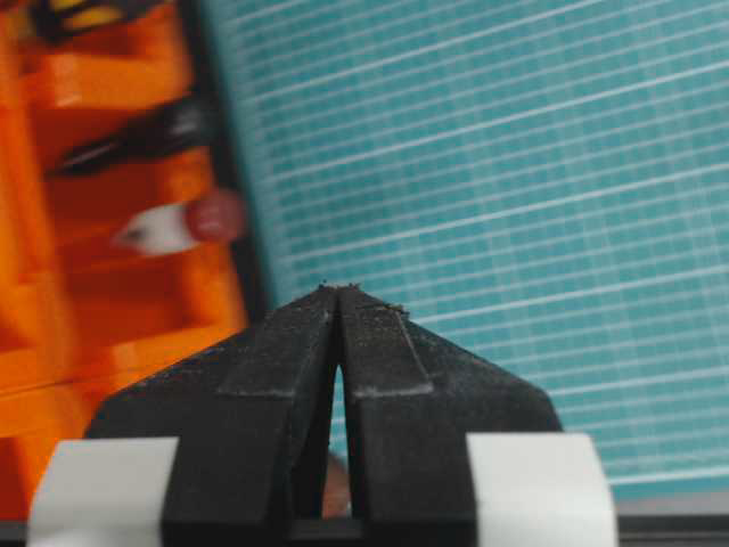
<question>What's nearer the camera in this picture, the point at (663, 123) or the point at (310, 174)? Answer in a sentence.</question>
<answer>Out of the point at (663, 123) and the point at (310, 174), closest to the camera is the point at (663, 123).</answer>
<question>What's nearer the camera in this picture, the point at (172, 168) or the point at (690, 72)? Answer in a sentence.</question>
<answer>Out of the point at (172, 168) and the point at (690, 72), closest to the camera is the point at (172, 168).</answer>
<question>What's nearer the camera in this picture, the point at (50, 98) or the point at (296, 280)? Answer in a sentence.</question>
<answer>Out of the point at (50, 98) and the point at (296, 280), closest to the camera is the point at (50, 98).</answer>
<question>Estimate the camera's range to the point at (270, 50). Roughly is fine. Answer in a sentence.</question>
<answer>In camera coordinates, the point at (270, 50) has a depth of 45 cm.</answer>
